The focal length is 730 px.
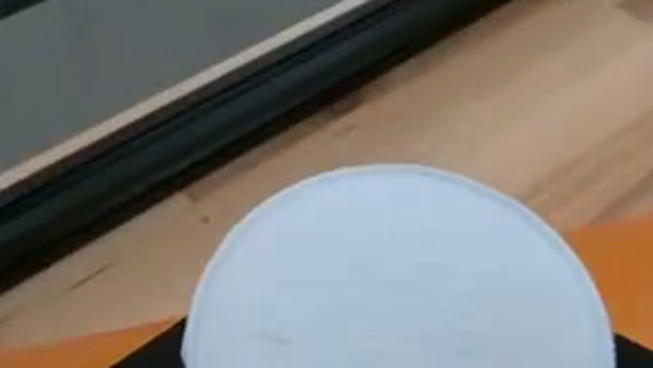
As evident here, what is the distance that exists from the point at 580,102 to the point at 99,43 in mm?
1590

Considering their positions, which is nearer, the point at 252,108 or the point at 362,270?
the point at 362,270

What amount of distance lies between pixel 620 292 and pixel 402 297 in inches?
3.96

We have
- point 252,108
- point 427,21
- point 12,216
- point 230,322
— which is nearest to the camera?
point 230,322

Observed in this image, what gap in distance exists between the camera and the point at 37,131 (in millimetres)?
1527

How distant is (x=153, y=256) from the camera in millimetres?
232

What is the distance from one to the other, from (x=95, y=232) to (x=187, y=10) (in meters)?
1.635

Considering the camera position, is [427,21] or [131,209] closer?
[131,209]

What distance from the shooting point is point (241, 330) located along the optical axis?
7.6 centimetres

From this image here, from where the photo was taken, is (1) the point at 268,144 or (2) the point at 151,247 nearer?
(2) the point at 151,247

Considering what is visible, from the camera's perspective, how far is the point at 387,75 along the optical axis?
0.287 meters

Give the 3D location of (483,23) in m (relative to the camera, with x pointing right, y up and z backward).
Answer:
(0.066, 0.067, -0.309)

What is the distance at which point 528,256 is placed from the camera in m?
0.081

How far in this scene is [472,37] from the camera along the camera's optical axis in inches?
11.92

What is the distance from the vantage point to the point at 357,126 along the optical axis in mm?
268

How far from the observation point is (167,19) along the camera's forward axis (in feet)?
5.800

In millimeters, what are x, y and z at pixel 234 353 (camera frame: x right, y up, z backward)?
(-10, -17, -74)

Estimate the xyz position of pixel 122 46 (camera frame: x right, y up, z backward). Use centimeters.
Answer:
(-48.0, 32.3, -170.6)

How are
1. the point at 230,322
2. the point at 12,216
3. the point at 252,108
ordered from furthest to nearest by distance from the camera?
the point at 252,108 > the point at 12,216 > the point at 230,322

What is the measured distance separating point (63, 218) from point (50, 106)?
1.452 m

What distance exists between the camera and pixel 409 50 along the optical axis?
0.292 m

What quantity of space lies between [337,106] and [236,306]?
0.666ft
